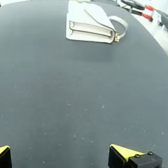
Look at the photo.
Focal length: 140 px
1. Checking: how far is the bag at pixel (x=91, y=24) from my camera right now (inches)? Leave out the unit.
13.6
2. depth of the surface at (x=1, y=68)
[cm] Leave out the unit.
26.5
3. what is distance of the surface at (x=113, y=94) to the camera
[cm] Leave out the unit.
27.0
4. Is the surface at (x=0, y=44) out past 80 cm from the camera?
no
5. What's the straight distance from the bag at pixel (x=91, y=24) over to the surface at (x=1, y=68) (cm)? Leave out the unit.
25.2
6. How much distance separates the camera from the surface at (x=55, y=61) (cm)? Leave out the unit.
30.3
